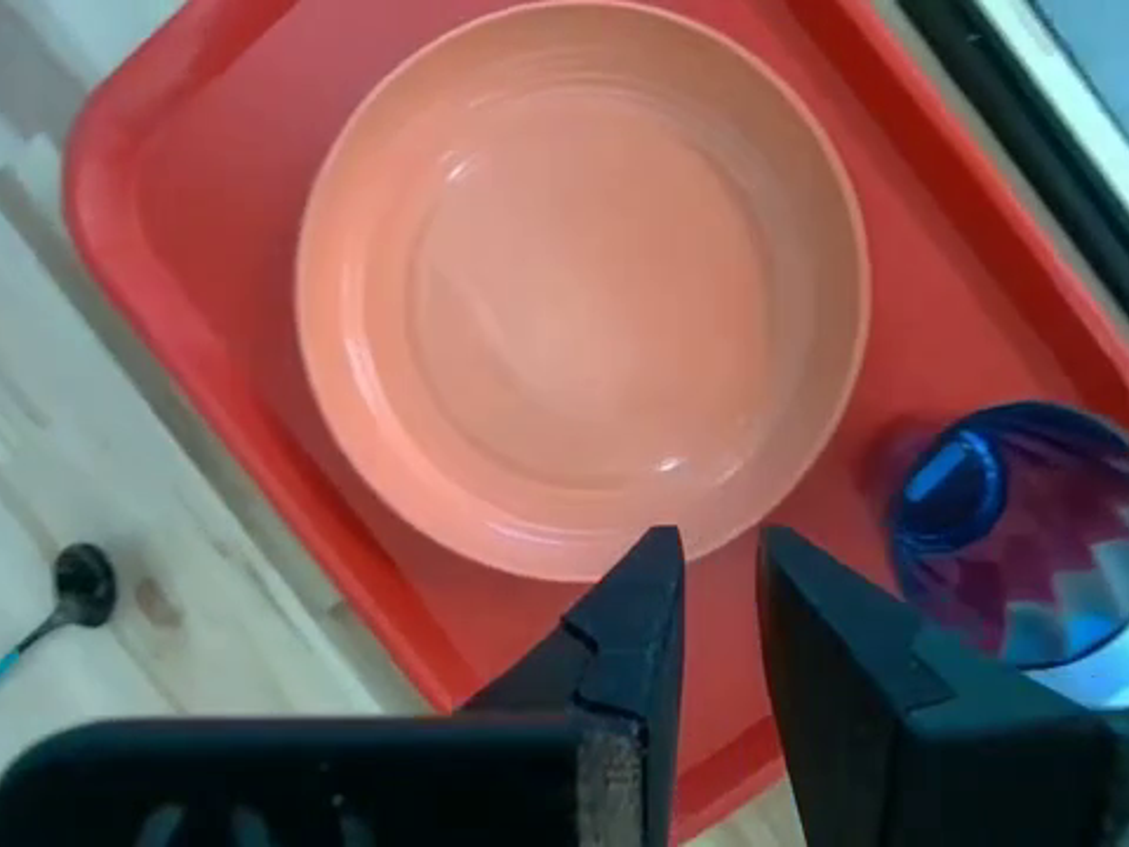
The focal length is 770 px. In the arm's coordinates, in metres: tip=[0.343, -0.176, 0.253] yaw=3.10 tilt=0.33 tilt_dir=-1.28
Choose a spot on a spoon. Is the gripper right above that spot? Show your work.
Spoon: pixel (83, 568)
Where the gripper would land: (737, 440)
Offset right in the image: about -0.322 m
Offset up in the image: about -0.067 m
Image right, in the arm's axes = (cos(yaw), sin(yaw)) = (cos(3.10), sin(3.10)) = (-0.999, 0.042)
Image up, in the arm's axes = (-sin(yaw), cos(yaw)) = (-0.042, -0.999)
Move = offset right * image right + offset up * image up = -0.322 * (-0.999, 0.042) + (-0.067) * (-0.042, -0.999) = (0.324, 0.053) m
New position = tip + move = (0.343, -0.176) + (0.324, 0.053) = (0.667, -0.123) m
Length of the move = sqrt(0.324^2 + 0.053^2) = 0.328 m
Lined up (within 0.02 m)? 0.328 >= 0.02, so no
